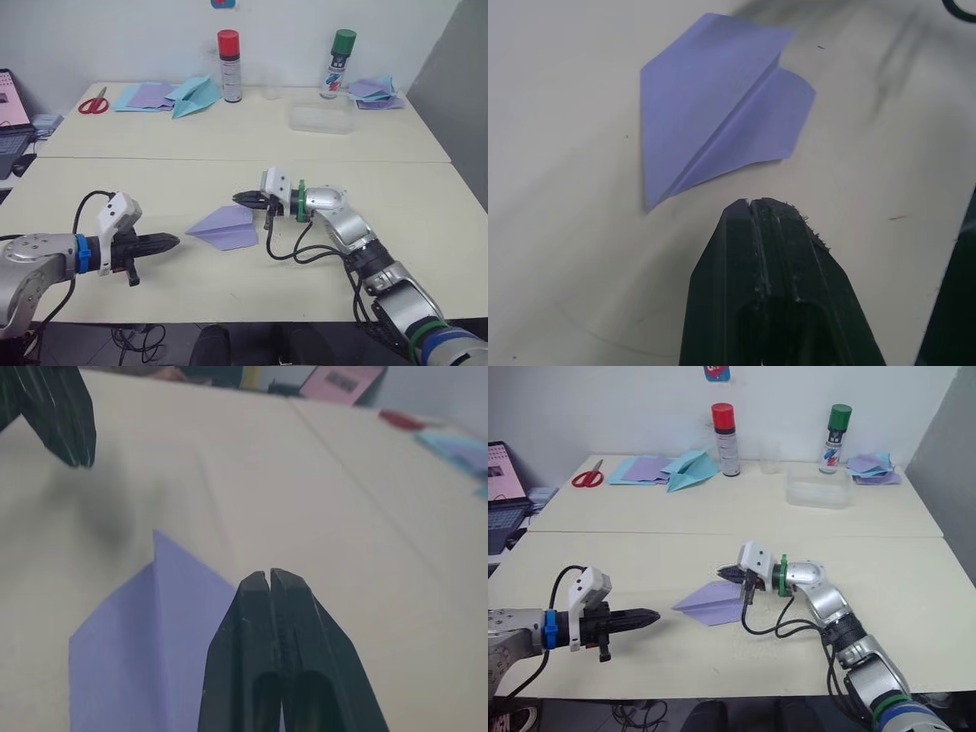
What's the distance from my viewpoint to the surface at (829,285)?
Approx. 0.061 m.
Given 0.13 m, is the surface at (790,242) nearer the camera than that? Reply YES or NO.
YES.
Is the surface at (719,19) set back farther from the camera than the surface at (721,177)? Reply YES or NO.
YES.
